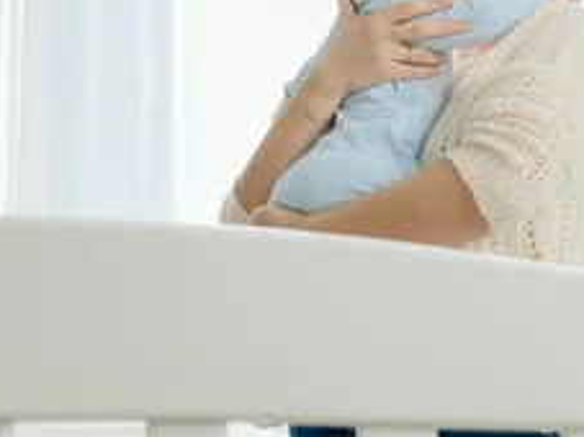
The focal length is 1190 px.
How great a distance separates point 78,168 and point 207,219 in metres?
0.20

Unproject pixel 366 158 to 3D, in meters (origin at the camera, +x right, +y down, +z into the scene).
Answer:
(0.06, -0.05, 0.89)

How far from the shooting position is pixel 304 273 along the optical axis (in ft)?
1.56

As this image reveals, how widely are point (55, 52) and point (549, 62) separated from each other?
3.75 ft

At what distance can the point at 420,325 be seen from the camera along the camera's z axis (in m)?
0.49

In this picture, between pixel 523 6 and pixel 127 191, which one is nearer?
pixel 523 6

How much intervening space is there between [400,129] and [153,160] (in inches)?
36.4

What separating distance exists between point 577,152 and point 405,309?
37 cm

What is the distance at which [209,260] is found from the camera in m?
0.46

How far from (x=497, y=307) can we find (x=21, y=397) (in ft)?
0.64

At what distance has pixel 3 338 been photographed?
1.44ft

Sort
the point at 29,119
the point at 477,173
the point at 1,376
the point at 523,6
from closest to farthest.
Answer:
the point at 1,376
the point at 477,173
the point at 523,6
the point at 29,119

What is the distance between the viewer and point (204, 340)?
18.0 inches

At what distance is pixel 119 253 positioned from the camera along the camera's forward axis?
0.46 m

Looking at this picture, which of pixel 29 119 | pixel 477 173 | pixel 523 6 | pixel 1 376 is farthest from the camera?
pixel 29 119

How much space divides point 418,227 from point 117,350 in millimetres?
357

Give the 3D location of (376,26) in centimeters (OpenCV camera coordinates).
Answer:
(7, -15, 92)

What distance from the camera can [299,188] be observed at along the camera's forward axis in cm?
89

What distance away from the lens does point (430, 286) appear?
0.49 m

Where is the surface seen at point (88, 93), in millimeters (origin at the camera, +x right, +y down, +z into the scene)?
(-305, -188, 1812)

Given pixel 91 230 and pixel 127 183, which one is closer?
pixel 91 230

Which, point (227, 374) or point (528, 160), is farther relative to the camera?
point (528, 160)

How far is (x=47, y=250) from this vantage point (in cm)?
45
